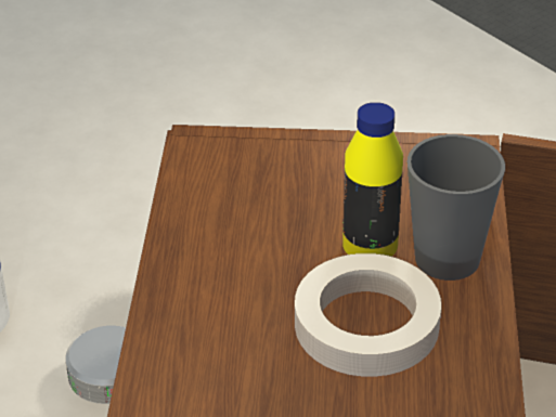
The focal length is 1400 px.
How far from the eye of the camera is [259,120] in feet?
5.900

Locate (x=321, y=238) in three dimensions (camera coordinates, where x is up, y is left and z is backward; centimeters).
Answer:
(-2.6, -3.7, -119.1)

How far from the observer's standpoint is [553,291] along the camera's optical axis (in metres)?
1.393

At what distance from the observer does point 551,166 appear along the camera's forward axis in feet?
4.260

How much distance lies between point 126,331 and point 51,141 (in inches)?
27.74

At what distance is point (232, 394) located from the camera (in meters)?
1.053

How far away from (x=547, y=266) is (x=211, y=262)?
382 mm

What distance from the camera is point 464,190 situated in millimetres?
1157

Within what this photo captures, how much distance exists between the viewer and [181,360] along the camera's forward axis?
3.549 ft

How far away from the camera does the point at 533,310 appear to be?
1.415 metres

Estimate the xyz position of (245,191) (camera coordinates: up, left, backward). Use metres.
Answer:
(0.015, 0.029, -1.242)

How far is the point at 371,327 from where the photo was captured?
43.58 inches

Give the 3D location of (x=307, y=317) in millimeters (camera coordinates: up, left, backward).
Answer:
(-84, -23, -1082)

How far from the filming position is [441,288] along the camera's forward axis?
1141 mm
